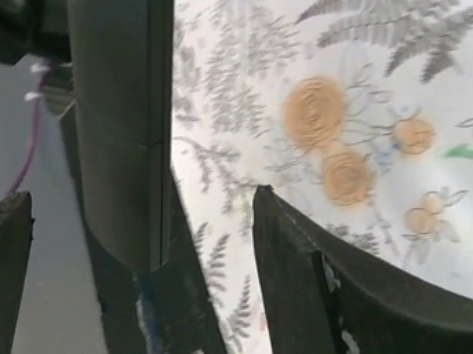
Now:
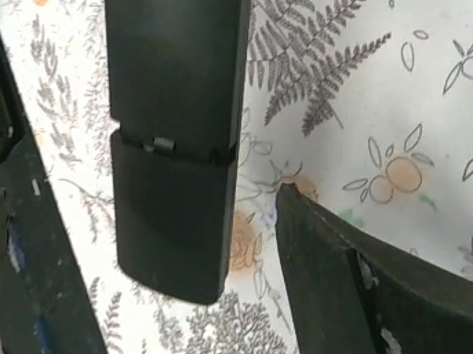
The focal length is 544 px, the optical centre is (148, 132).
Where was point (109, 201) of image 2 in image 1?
[224, 154]
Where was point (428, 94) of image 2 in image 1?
out of view
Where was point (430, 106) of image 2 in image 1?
out of view
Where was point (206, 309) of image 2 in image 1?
hidden
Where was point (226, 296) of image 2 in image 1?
[336, 230]
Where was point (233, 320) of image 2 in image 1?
hidden
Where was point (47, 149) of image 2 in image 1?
hidden
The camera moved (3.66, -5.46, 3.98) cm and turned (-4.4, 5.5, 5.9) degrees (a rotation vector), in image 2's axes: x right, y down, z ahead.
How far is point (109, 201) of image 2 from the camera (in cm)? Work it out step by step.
Same point in image 1: (224, 154)
Lens distortion: small
With the camera's turn undone = (224, 154) rotated by (4.4, -5.5, -5.9) degrees = (171, 107)
Disparity in y = 107 − 201 = -94 px
Pixels from centre = 107 − 132 = -25 px
Depth = (focal length × move down − pixels from centre × move ahead) / disparity = (544 × (-5.46) − (-25) × 3.98) / (-94) = (-2970.24 − (-99.5)) / (-94) = -2870.74 / (-94) = 30.5 cm
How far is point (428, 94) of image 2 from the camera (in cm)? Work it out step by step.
Same point in image 1: out of view, so can't triangulate
Depth by eye ≈ 18.1 cm
